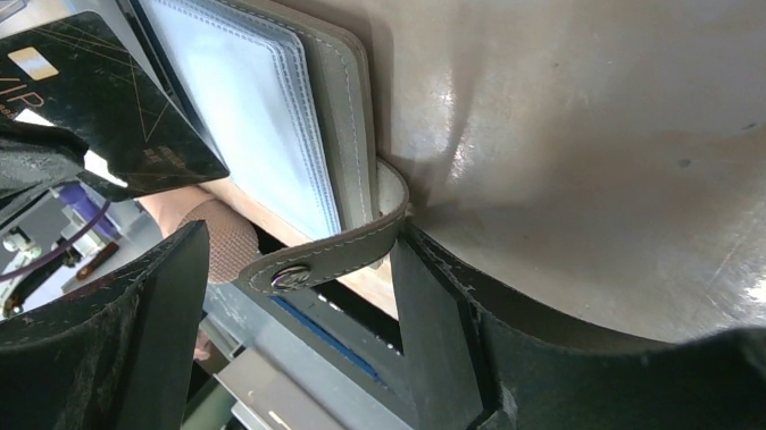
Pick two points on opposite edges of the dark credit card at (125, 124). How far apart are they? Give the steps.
Physical size ≈ 8.3 cm
Edge pixels: (8, 36), (201, 181)
Size in pixels = √((201 − 8)² + (181 − 36)²) = 241 px
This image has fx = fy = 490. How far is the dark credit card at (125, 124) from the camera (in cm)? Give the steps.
Distance = focal length × physical size ÷ size in pixels = 490 × 8.3 ÷ 241 = 16.9 cm
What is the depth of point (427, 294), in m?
0.10
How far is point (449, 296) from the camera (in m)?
0.09
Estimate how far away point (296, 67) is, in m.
0.11
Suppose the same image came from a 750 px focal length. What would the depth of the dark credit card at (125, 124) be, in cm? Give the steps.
Distance = focal length × physical size ÷ size in pixels = 750 × 8.3 ÷ 241 = 25.8 cm
